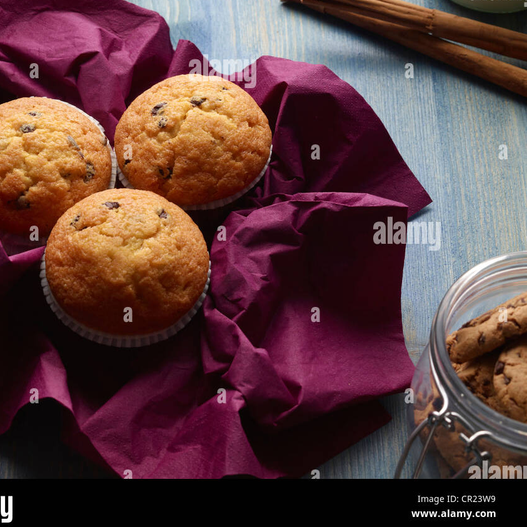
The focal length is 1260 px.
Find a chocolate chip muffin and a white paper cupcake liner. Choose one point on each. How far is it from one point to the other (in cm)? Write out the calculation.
Chocolate chip muffin: pixel (127, 263), depth ~ 49.9 cm
White paper cupcake liner: pixel (114, 337), depth ~ 50.9 cm
Offset across the image ~ 3.2 cm
Depth offset = 50.9 - 49.9 = 1.0 cm
Total distance = sqrt(offset across the image**2 + depth offset**2) = sqrt(3.2**2 + 1.0**2) = 3.4 cm
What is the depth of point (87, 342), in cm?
52.0
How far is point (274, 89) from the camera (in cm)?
57.1
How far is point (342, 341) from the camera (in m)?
0.516
